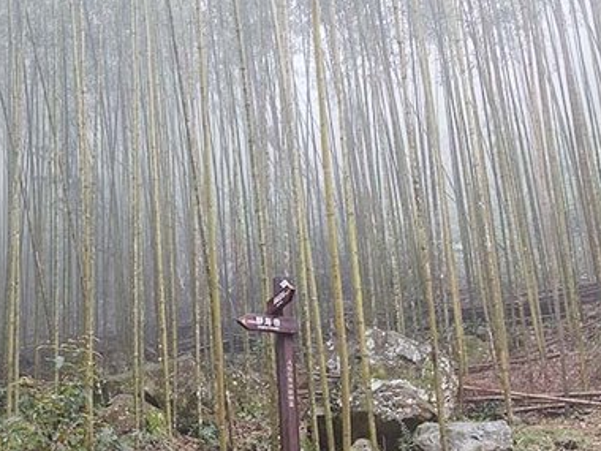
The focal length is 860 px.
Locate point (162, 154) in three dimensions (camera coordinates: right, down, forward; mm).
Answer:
(-1208, -621, 7423)

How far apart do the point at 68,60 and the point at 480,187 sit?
15.3 ft

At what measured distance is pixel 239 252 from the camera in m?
8.86

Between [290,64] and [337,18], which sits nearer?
[290,64]

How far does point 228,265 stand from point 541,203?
10.8 feet

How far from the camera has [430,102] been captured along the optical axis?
630cm

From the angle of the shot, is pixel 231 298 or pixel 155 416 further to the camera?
pixel 231 298

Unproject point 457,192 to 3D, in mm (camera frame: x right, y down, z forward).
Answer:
(1560, -361, 9518)

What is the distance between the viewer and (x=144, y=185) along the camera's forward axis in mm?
9934

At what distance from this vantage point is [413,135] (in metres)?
7.79

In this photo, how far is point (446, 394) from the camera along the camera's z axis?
24.6 feet

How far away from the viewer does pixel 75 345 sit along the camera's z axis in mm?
7762

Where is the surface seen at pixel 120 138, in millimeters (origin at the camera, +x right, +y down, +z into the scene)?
(-2114, -1027, 9952)

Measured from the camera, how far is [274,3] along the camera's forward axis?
6518 mm

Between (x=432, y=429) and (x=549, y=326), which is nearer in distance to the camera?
(x=432, y=429)

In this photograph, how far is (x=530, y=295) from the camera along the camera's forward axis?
8278 mm

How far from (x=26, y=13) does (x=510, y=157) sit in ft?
15.3

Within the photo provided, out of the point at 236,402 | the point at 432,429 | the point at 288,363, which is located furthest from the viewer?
the point at 236,402

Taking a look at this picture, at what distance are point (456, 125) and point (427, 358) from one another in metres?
2.11

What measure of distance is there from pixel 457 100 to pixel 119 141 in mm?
4246

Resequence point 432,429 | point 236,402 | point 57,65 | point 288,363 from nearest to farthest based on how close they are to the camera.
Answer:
point 288,363, point 432,429, point 236,402, point 57,65

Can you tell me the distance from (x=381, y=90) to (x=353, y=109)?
0.42 metres

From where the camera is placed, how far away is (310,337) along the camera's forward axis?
5.91m
